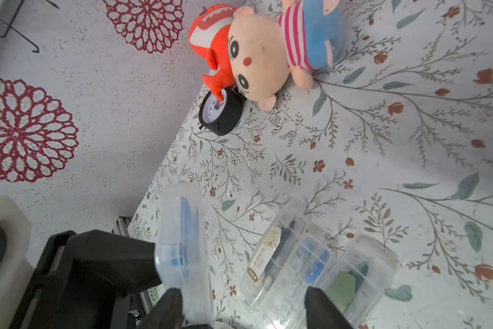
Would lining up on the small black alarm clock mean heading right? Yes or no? no
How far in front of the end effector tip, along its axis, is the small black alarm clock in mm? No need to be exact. approximately 357 millimeters
